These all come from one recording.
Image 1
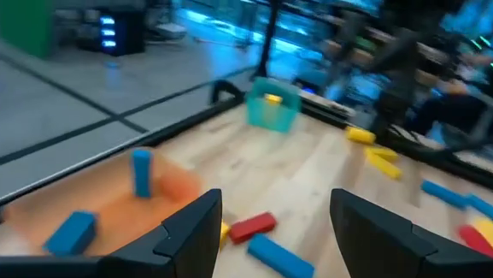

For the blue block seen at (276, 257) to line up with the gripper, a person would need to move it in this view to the left.
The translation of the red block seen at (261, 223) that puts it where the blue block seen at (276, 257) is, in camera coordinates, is 1.8 centimetres right, 3.4 centimetres down and 4.4 centimetres back.
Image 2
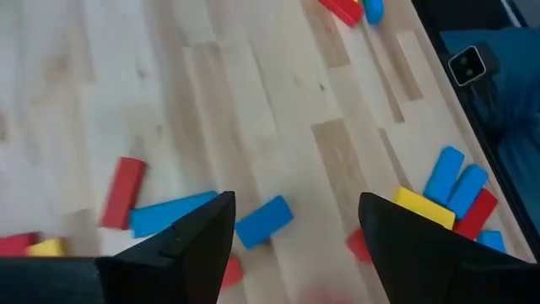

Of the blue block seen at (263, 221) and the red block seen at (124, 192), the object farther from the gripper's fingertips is the red block.
